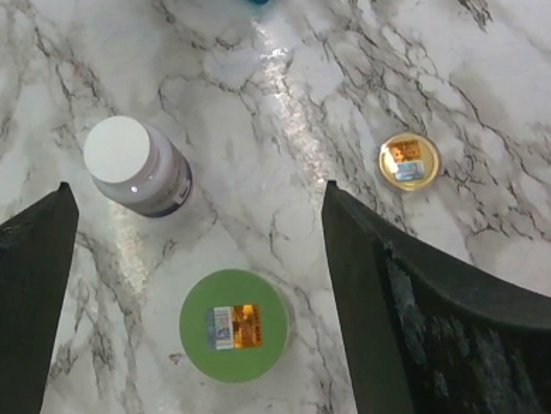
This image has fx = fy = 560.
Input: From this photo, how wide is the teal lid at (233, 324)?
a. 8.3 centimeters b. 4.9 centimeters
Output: b.
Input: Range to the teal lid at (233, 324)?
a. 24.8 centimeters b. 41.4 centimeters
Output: a.
